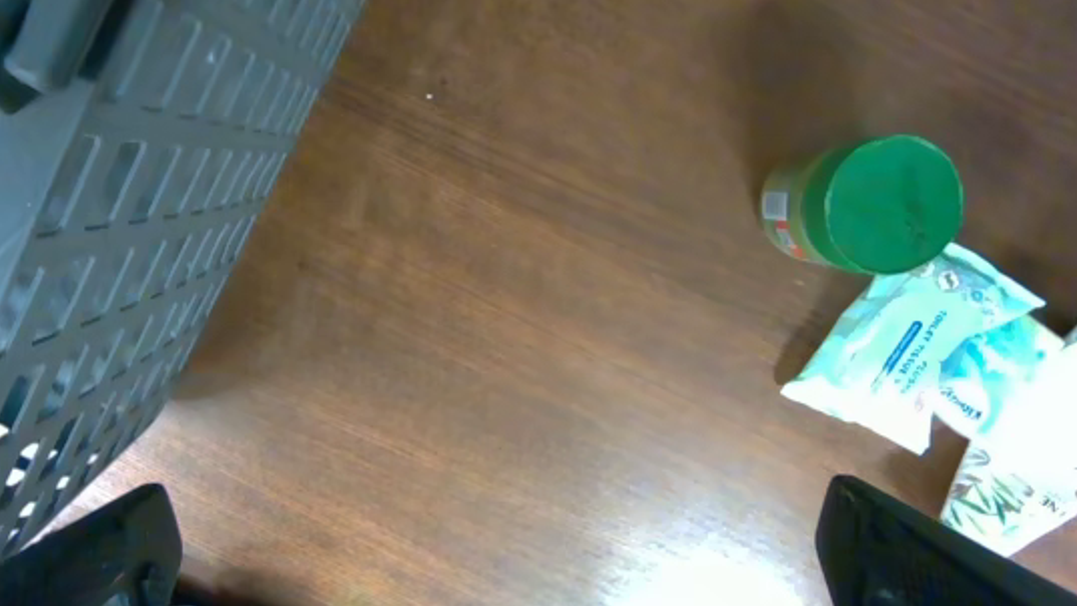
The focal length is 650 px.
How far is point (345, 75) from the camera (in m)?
0.376
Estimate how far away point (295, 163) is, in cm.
38.2
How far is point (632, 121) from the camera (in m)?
0.379
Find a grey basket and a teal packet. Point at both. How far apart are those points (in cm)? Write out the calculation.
Grey basket: at (115, 181), depth ≈ 17.5 cm
Teal packet: at (923, 308), depth ≈ 34.9 cm
Difference across the image ≈ 33.4 cm
Depth difference = 34.9 - 17.5 = 17.4 cm
Distance = √(difference across the image² + depth difference²) = √(33.4² + 17.4²) = 37.7 cm
